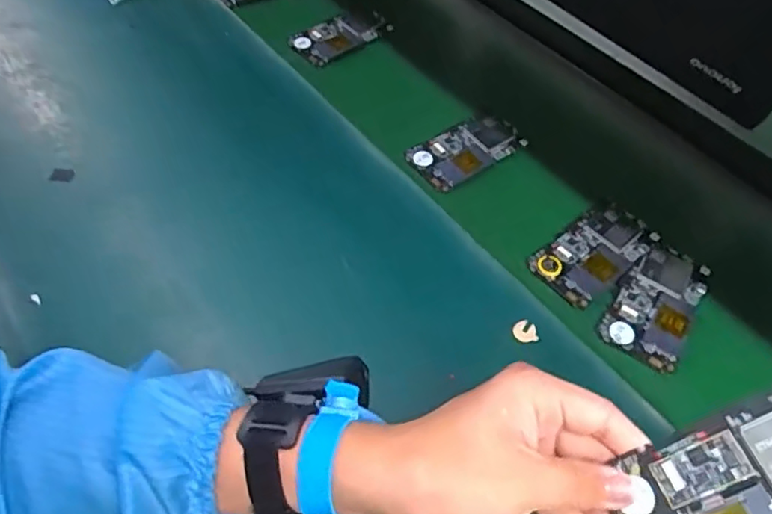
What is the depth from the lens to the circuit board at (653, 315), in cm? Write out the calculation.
Edge pixels: (680, 253), (633, 356)
Physical span across the view ≈ 9.8 cm
Apparent span = √((680 - 633)² + (356 - 253)²) = 113 px
Focal length ≈ 590 px
Depth = focal length · physical span / apparent span = 590 · 9.8 / 113 = 51.2 cm
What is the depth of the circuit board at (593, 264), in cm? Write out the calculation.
Edge pixels: (553, 290), (629, 213)
Physical span across the view ≈ 9.8 cm
Apparent span = √((629 - 553)² + (290 - 213)²) = 108 px
Depth = focal length · physical span / apparent span = 590 · 9.8 / 108 = 53.5 cm
